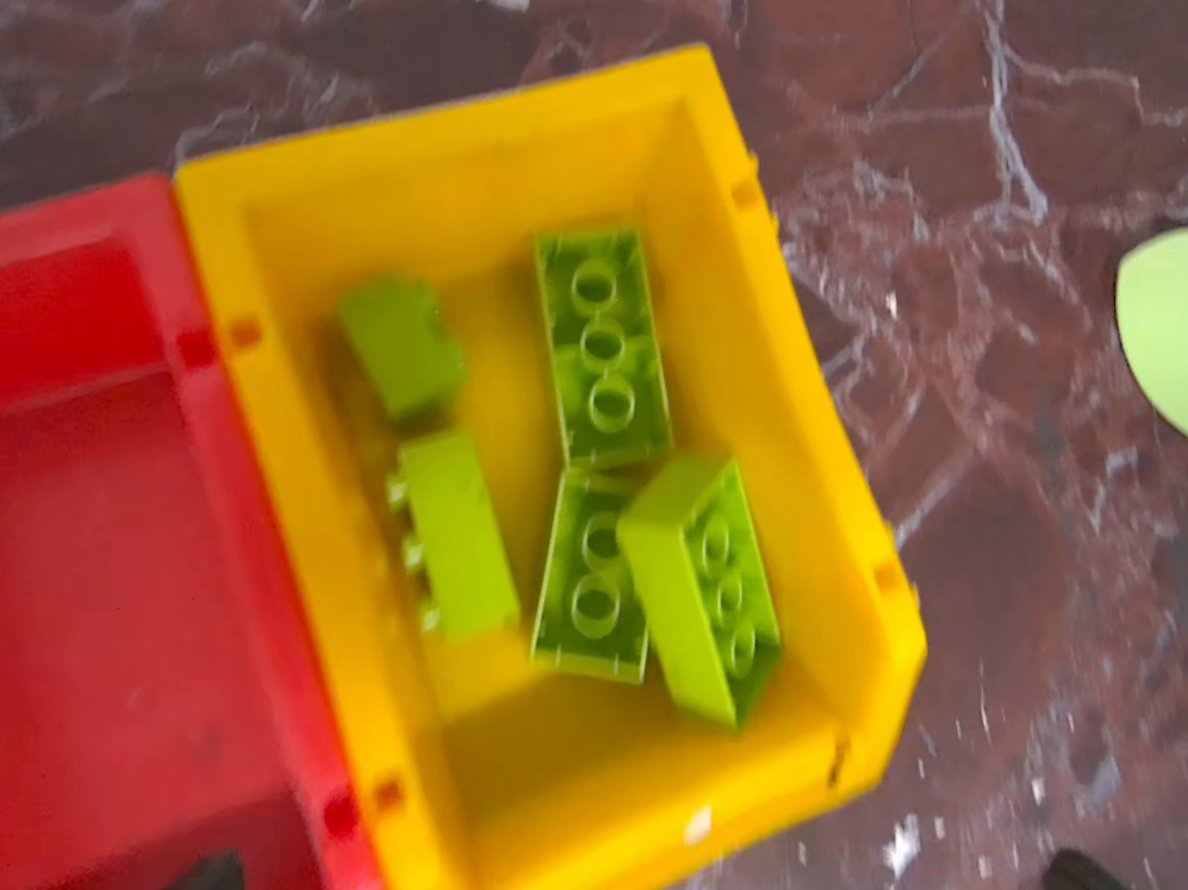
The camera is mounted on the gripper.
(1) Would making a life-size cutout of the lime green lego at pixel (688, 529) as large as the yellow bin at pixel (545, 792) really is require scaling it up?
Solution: yes
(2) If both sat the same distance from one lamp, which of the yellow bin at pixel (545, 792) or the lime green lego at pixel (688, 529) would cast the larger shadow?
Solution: the yellow bin
